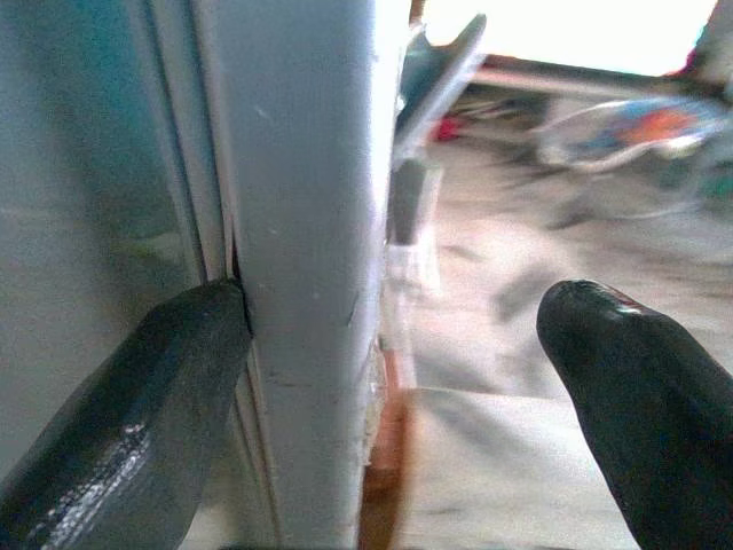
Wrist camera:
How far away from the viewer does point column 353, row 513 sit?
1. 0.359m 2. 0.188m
2.
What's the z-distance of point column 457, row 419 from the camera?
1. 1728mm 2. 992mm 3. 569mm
2.
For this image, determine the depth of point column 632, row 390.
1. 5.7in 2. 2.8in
2.
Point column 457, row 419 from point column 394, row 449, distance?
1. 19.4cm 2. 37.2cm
1.
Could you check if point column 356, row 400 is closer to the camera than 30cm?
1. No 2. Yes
2.
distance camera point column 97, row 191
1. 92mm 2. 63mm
1.
